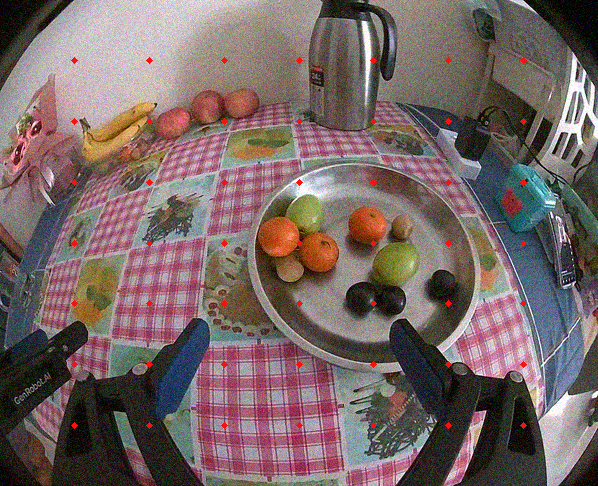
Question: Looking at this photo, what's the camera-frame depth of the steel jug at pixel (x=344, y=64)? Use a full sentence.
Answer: Along the camera's viewing axis, the steel jug at pixel (x=344, y=64) is 0.255 m out.

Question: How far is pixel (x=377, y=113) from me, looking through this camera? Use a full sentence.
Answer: Seen from the camera, pixel (x=377, y=113) lies at a depth of 0.400 m.

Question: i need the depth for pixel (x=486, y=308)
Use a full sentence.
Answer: The distance between the lens and pixel (x=486, y=308) is 0.186 m.

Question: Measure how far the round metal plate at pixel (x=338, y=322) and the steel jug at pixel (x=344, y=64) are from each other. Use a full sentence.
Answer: Between the round metal plate at pixel (x=338, y=322) and the steel jug at pixel (x=344, y=64), the distance is 0.362 m.

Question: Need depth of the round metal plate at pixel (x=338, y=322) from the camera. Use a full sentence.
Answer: Relative to the camera, the round metal plate at pixel (x=338, y=322) sits at a depth of 0.195 m.

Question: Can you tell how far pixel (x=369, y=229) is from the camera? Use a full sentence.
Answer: Pixel (x=369, y=229) has a depth from the camera of 0.211 m.

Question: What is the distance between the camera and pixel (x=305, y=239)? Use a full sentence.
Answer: Looking through the camera, pixel (x=305, y=239) is about 0.208 m away.

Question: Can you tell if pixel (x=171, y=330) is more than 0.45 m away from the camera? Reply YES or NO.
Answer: NO

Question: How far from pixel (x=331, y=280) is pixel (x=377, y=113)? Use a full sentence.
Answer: Measured point to point, pixel (x=377, y=113) and pixel (x=331, y=280) are 0.401 m apart.

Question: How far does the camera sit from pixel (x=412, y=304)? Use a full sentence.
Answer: Relative to the camera, pixel (x=412, y=304) sits at a depth of 0.198 m.

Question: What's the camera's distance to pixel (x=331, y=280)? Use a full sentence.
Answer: The distance from the camera to pixel (x=331, y=280) is 0.217 m.

